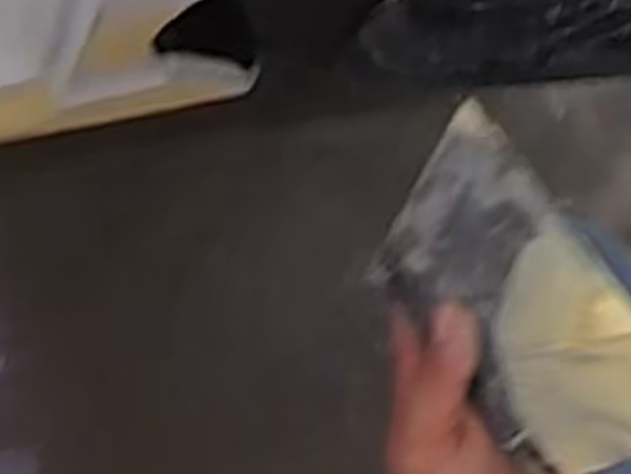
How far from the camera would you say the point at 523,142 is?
43.08 inches

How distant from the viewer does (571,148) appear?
1.08 meters

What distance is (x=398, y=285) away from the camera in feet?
1.55

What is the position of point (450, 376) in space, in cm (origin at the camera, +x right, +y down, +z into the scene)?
(5.3, 5.5, 44.9)

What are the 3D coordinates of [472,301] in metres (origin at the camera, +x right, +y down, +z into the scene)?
(0.061, 0.025, 0.446)

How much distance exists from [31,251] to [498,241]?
0.92 metres

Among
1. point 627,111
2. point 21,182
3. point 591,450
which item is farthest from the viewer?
point 21,182

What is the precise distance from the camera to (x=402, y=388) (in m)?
0.47

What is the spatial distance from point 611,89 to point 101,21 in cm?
61.7

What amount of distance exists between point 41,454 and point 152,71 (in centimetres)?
67.8

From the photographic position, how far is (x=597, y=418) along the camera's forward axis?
1.390 ft

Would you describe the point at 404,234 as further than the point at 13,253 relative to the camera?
No

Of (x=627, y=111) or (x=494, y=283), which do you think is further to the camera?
(x=627, y=111)

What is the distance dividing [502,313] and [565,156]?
670 millimetres

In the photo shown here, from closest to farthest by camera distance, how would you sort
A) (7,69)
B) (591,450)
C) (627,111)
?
(591,450) < (7,69) < (627,111)

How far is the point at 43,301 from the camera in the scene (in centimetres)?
128.1

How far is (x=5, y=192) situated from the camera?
1.26m

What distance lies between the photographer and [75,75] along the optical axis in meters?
0.75

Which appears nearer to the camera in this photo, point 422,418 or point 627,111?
point 422,418

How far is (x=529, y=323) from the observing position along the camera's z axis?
1.415 feet

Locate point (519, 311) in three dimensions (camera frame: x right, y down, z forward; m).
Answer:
(0.078, 0.028, 0.433)

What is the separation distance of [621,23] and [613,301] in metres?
0.47

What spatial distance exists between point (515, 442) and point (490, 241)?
8.9 centimetres
